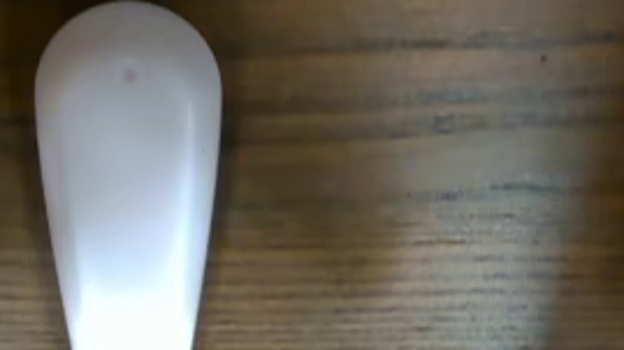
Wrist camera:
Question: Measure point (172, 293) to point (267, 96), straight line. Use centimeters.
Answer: It's about 2.9 cm.

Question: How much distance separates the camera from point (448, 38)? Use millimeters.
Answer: 97 mm or so.

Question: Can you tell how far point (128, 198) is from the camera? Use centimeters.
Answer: About 9.0 cm.

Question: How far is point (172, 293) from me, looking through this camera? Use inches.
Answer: 3.9 in.

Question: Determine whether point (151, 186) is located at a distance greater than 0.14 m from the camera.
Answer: nope

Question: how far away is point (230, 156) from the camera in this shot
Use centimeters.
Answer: Point (230, 156) sits about 9.9 cm away.

